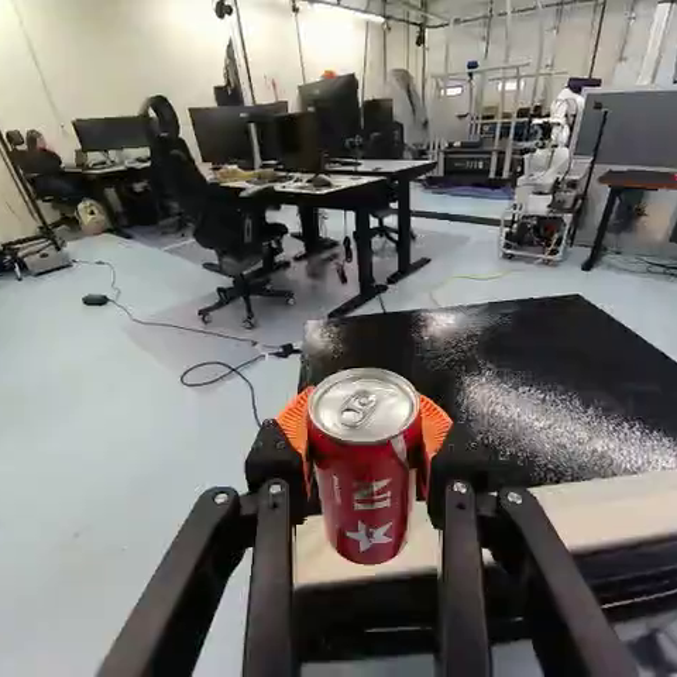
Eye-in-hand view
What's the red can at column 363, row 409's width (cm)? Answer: 4.4 centimetres.
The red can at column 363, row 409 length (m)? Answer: 0.112 metres.
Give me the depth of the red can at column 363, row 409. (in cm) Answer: 16.1 centimetres.
